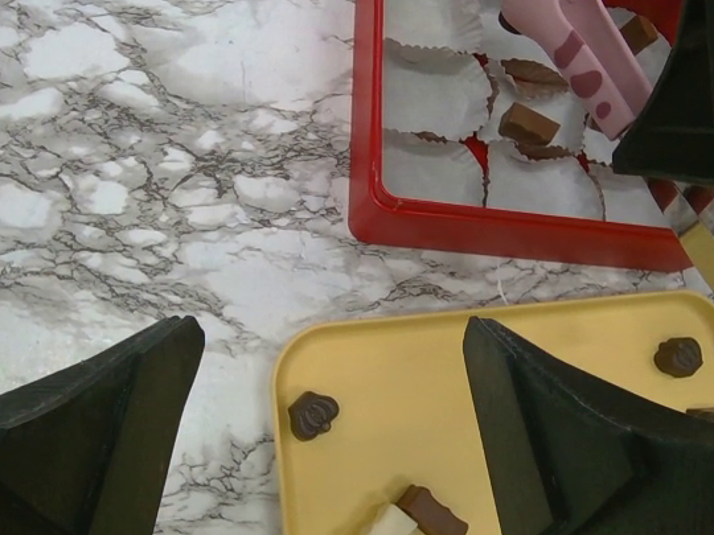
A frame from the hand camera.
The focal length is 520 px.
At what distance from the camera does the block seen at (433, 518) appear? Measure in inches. 10.4 inches
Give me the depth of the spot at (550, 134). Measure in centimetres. 34.9 centimetres
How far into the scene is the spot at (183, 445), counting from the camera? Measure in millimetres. 268 millimetres
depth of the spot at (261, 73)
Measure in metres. 0.336 metres
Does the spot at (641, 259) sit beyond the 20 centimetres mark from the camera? yes
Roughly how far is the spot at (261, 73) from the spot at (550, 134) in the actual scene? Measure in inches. 7.8 inches
